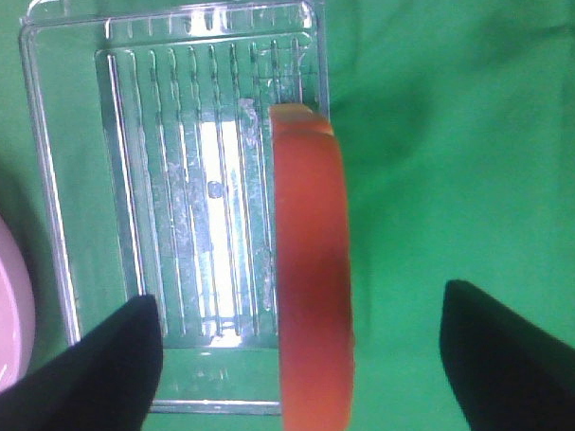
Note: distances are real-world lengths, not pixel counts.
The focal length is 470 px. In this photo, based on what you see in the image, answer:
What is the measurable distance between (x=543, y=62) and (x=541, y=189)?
63mm

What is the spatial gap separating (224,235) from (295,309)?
14.6 cm

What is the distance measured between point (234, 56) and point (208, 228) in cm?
9.4

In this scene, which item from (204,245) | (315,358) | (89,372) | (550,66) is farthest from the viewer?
(204,245)

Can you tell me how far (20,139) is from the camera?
0.271 metres

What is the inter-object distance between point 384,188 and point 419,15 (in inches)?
3.45

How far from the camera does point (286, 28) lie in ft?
0.788

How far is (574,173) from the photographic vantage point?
0.236m

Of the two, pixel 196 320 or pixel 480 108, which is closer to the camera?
pixel 480 108

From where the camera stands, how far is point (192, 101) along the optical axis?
255mm

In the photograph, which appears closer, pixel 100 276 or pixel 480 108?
pixel 480 108

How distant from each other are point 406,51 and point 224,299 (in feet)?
0.545

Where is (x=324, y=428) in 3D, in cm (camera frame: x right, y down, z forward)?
(1.0, 5.9, 13.5)

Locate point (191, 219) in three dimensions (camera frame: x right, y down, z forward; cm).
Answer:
(-5.4, 0.2, 26.6)

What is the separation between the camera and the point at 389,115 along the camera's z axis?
0.793ft

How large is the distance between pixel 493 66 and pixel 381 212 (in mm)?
90

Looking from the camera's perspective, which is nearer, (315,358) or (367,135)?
(315,358)

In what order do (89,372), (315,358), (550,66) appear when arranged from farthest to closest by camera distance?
(550,66) → (315,358) → (89,372)

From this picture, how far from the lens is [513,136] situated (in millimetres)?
236

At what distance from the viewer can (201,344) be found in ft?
0.924

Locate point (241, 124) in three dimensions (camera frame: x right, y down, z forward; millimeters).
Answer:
(-25, -49, 253)

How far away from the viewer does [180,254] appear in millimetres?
271

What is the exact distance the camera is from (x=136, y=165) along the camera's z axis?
0.869 feet
